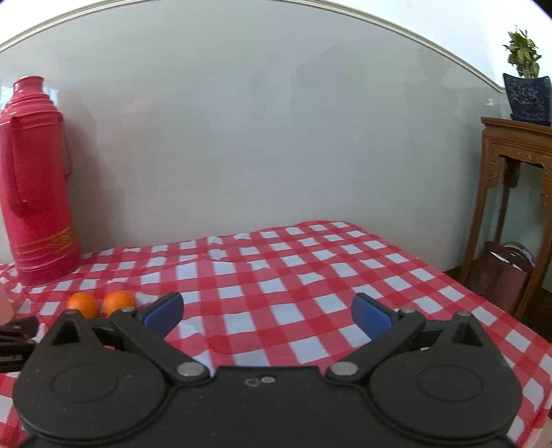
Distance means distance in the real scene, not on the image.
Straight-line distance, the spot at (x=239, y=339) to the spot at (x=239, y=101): 43.1 cm.
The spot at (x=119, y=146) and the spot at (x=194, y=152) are 15.4 cm apart.
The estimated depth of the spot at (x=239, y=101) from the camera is 47.4 cm.
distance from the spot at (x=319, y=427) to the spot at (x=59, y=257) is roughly 47.2 cm
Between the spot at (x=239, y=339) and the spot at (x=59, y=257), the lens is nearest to the spot at (x=239, y=339).
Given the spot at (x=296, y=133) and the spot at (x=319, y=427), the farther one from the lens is the spot at (x=296, y=133).
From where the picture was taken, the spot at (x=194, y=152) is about 47.6 cm away.
